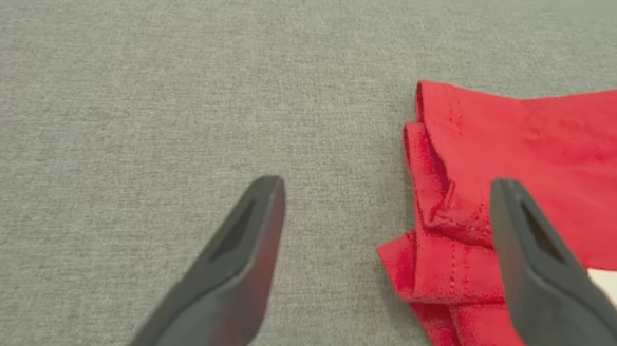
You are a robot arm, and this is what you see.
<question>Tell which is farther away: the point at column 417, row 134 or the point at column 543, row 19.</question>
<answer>The point at column 543, row 19, I'd say.</answer>
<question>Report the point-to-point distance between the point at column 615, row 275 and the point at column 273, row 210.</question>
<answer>Straight line: 12.7 centimeters.</answer>
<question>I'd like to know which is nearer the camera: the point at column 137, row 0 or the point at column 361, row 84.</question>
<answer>The point at column 361, row 84 is closest.</answer>
